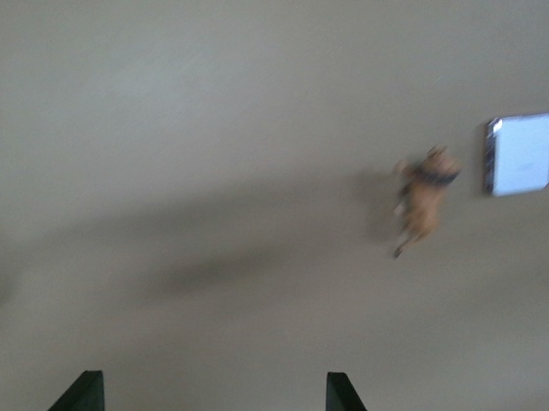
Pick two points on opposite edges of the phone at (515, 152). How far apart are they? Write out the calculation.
Real span ≈ 9.1 cm
Opposite edges: (515, 116), (515, 194)
Apparent span = 194 − 116 = 78 px
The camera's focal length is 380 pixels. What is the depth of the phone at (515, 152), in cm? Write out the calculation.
Depth = focal length × real span / apparent span = 380 × 9.1 / 78 = 44.3 cm
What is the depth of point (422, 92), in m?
0.412
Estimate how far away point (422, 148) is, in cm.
42.9
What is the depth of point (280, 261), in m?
0.441
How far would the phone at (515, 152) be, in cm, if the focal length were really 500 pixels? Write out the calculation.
Depth = focal length × real span / apparent span = 500 × 9.1 / 78 = 58.3 cm
